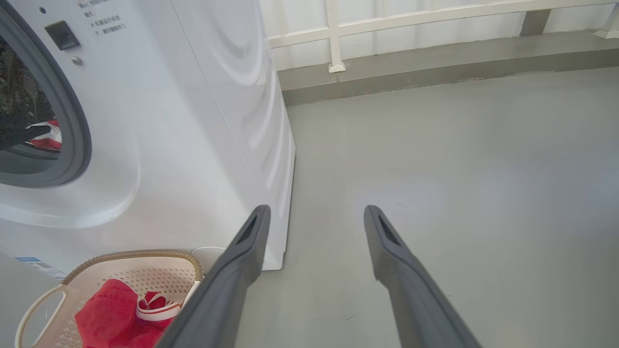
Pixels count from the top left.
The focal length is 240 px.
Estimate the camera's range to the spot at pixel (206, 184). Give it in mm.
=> 318 mm
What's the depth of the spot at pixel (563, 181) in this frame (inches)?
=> 22.1 in
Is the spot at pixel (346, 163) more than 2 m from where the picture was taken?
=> no
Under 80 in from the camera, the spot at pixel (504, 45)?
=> yes
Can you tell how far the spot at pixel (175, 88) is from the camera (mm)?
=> 227 mm
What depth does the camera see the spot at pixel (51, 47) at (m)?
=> 0.216 m
